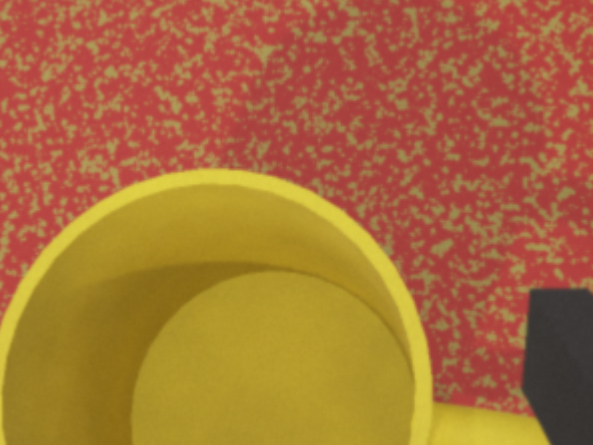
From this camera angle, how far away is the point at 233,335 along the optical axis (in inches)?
11.44

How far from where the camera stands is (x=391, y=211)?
0.977 ft

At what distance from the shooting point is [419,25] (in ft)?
1.018

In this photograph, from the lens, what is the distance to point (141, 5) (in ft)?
1.061

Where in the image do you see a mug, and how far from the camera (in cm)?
[221, 403], 28.6 cm

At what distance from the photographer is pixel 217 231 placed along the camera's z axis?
242mm

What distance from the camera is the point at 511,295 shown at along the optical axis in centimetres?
28.8
